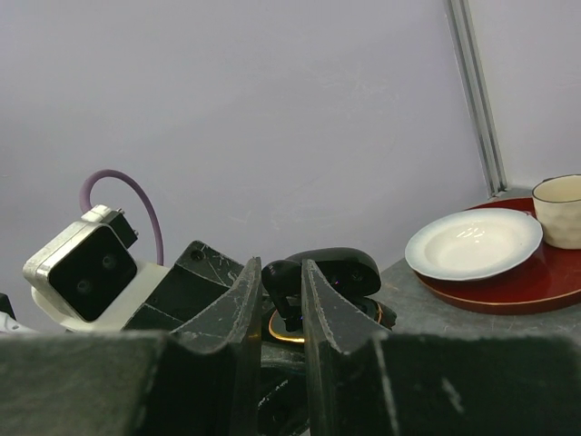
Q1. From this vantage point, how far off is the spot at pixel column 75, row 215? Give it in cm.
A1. 55.7 centimeters

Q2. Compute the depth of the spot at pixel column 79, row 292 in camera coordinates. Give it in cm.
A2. 18.6 centimeters

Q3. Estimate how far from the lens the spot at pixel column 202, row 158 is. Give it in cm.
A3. 60.7 centimeters

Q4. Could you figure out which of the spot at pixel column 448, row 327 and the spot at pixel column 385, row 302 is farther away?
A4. The spot at pixel column 385, row 302

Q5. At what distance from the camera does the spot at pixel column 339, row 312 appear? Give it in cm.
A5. 9.0 centimeters

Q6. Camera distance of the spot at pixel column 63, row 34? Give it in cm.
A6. 50.6 centimeters

